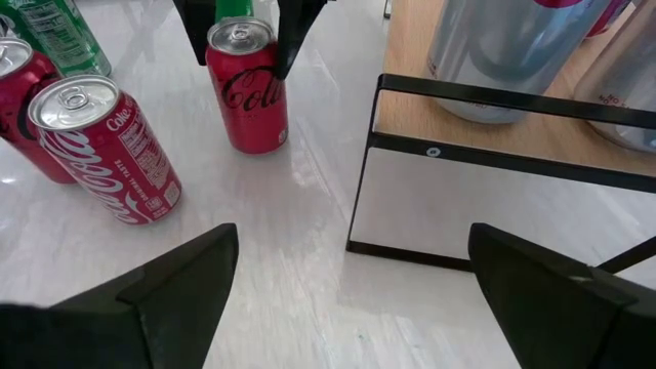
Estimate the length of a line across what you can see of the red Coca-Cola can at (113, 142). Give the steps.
True size: about 6.6 cm
Edge pixels: (77, 179), (142, 114)
Size in pixels = sqrt((142 - 77)^2 + (179 - 114)^2) = 92 px
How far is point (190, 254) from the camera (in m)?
0.081
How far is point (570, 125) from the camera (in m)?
0.186
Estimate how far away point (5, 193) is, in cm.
32.0
